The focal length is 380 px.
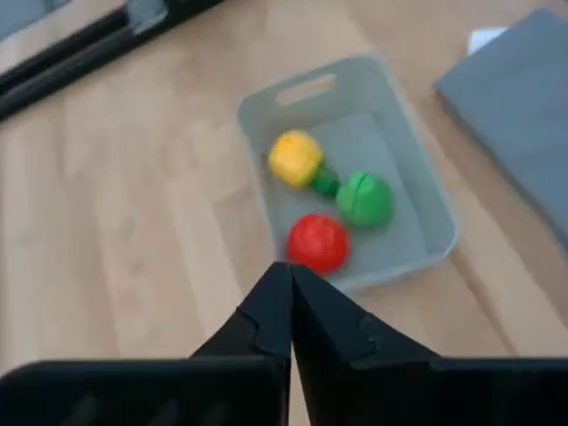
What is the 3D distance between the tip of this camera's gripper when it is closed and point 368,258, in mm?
256

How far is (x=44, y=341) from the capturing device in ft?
1.30

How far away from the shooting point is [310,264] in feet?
1.08

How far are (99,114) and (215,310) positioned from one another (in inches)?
12.58

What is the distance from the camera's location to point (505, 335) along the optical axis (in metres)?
0.31

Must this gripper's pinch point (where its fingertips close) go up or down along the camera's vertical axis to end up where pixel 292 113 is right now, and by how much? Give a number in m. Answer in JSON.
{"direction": "up", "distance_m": 0.117}

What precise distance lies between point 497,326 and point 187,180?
0.33 metres

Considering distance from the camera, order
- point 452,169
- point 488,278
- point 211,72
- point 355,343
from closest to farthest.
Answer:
point 355,343, point 488,278, point 452,169, point 211,72

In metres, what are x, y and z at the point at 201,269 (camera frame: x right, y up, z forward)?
(-0.085, -0.058, 0.387)

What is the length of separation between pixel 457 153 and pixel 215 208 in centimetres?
24.4

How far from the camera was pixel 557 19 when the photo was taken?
383mm

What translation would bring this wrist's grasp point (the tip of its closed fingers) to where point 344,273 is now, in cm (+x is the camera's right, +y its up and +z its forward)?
(5.2, -3.5, 24.4)

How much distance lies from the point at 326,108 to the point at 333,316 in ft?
1.10

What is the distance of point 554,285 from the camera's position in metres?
0.32

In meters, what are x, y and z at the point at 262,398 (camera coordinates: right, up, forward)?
(-0.002, -0.018, 0.036)

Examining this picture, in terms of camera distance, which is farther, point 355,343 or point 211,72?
point 211,72

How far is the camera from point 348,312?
75mm

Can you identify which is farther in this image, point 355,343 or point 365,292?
point 365,292

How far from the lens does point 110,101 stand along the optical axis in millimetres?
503

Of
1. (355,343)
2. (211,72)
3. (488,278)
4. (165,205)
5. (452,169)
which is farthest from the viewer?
(211,72)

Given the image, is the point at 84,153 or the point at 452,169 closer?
the point at 452,169

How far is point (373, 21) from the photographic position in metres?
0.45

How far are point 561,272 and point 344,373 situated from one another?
33.4cm

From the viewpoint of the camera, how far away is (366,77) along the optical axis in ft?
1.17

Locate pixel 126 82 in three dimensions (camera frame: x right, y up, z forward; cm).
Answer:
(-21.7, 17.9, 50.9)

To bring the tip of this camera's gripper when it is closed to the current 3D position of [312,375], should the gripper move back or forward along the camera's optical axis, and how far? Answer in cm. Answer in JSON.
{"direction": "back", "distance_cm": 3.0}

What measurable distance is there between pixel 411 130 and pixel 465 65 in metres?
0.13
